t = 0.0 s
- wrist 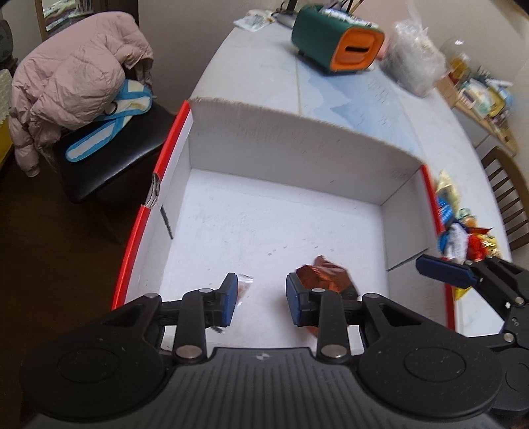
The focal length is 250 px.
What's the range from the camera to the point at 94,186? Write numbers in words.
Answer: Fifty-eight centimetres
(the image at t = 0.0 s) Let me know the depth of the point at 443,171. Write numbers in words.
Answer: Thirty-eight centimetres
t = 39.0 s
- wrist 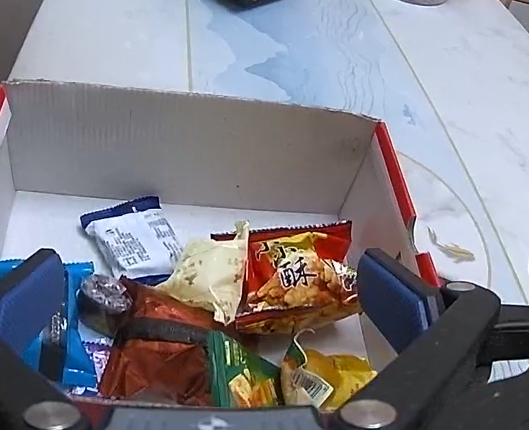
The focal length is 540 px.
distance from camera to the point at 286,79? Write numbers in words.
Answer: Fifty-nine centimetres
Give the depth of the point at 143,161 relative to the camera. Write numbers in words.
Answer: Forty centimetres
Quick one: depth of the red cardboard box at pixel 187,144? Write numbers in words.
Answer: Thirty-nine centimetres
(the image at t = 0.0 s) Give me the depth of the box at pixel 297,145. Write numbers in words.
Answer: Twenty-six centimetres
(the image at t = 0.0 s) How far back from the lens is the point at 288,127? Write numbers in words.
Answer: Twenty-four centimetres
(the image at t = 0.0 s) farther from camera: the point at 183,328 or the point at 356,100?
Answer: The point at 356,100
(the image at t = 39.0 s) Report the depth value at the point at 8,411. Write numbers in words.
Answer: Six centimetres
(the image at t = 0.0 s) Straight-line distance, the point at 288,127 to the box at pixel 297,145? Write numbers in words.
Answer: Three centimetres
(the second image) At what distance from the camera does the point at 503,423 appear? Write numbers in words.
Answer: Six centimetres
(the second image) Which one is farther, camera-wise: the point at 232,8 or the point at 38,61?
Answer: The point at 232,8
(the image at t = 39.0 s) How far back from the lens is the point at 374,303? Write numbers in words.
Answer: Thirteen centimetres
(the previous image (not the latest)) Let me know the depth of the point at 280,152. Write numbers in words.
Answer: Twenty-seven centimetres
